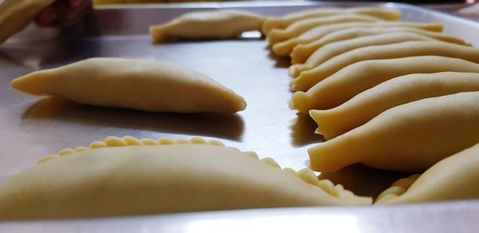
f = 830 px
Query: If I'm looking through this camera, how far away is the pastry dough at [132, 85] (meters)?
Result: 0.449 meters
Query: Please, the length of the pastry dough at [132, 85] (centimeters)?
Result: 12.5 centimeters
